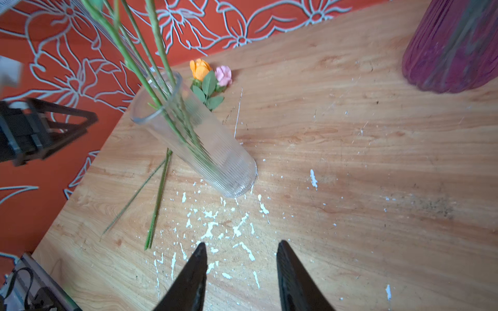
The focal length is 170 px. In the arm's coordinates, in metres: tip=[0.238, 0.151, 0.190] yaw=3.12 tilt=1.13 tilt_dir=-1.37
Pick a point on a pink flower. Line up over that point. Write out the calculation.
Pink flower: at (223, 72)
Where the gripper would land: (300, 266)
Gap right in the picture ≈ -0.109 m
Gap up in the picture ≈ 0.406 m
Picture right, in the arm's axes = (cos(yaw), sin(yaw)) = (cos(3.12), sin(3.12)) = (-1.000, 0.022)
Picture up, in the arm's axes = (-sin(yaw), cos(yaw)) = (-0.022, -1.000)
Move = gap right × picture right + gap up × picture up = -0.109 × (-1.000, 0.022) + 0.406 × (-0.022, -1.000) = (0.100, -0.408) m
Target = tip + move = (0.238, 0.151) + (0.100, -0.408) = (0.338, -0.257) m
Length of the move = √(0.100² + (-0.408)²) = 0.420 m
Lined up before the move (within 0.02 m)? 0.420 ≥ 0.02, so no
